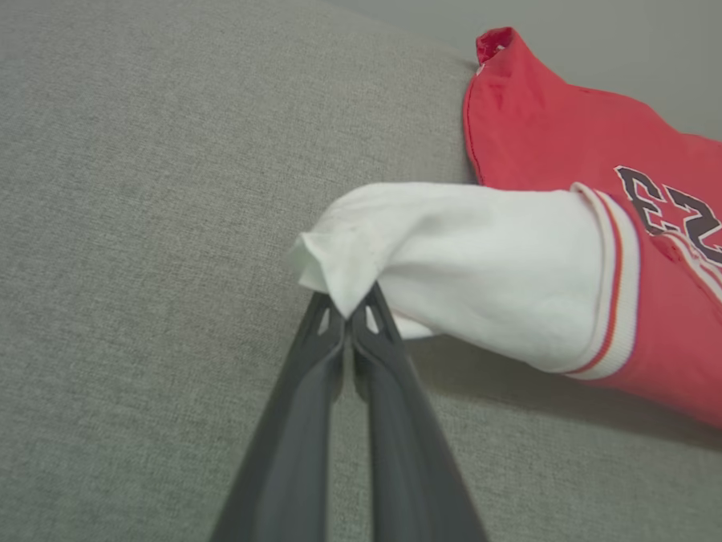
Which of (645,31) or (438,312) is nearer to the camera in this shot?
(438,312)

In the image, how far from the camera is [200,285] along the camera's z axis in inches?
6.11

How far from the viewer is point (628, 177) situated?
29.8 centimetres

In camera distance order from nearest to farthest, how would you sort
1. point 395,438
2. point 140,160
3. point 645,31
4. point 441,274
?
point 395,438
point 441,274
point 140,160
point 645,31

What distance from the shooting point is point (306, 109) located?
237 millimetres

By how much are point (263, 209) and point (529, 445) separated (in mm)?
154

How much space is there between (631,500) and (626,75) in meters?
0.682

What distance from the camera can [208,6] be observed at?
0.290 metres

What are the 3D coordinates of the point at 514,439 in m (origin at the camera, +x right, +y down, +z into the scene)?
(0.062, 0.069, 0.166)

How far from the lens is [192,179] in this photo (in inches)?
7.12

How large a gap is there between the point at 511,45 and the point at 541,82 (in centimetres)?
4.0

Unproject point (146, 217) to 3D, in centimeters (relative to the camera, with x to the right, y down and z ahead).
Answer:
(-9.3, -2.3, 16.3)

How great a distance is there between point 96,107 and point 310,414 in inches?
8.24

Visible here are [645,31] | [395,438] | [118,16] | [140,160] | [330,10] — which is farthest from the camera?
[645,31]

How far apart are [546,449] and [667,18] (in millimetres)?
689

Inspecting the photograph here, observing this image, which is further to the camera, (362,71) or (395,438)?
(362,71)

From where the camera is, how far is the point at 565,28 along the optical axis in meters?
0.585

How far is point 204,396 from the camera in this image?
13.7cm

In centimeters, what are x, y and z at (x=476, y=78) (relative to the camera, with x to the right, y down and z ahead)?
(9.3, -15.6, 31.8)

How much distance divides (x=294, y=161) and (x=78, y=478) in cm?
16.2

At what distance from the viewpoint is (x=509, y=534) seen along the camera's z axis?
5.85 inches

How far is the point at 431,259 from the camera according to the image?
108 mm

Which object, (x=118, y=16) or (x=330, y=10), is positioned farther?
(x=330, y=10)
